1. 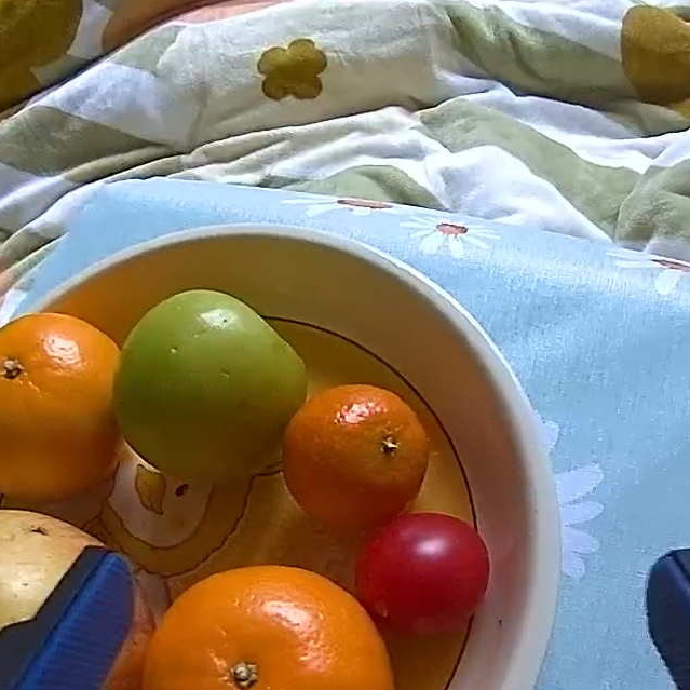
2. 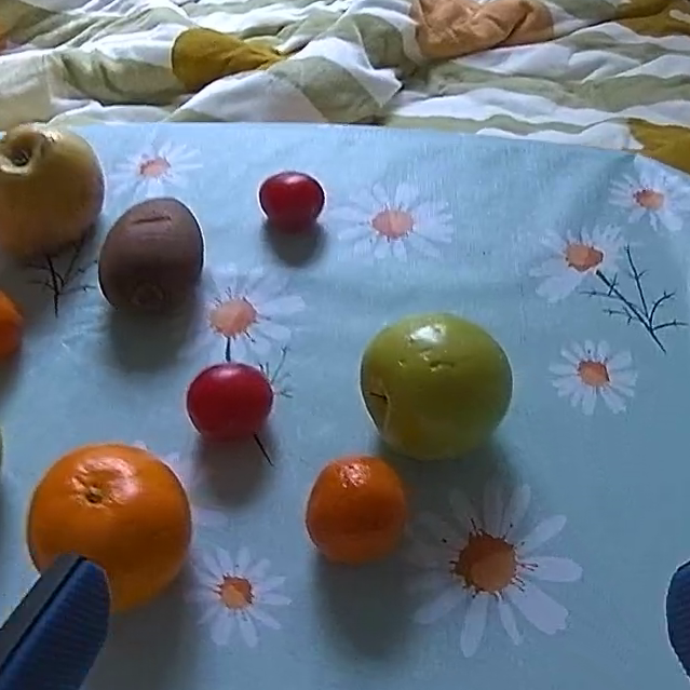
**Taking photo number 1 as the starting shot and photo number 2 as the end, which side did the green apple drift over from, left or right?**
left

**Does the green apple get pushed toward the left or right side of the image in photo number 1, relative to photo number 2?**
left

